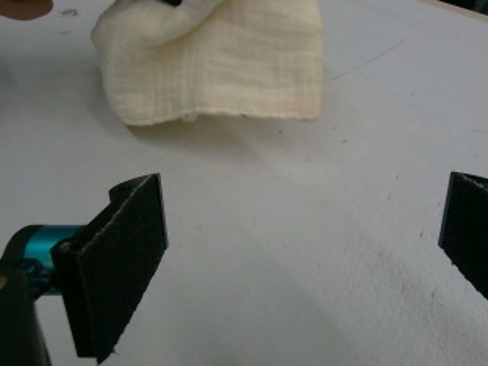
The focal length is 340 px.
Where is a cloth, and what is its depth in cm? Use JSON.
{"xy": [226, 57], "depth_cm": 20.5}
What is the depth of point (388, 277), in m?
0.161
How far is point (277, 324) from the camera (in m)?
0.145
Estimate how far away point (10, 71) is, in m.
0.294
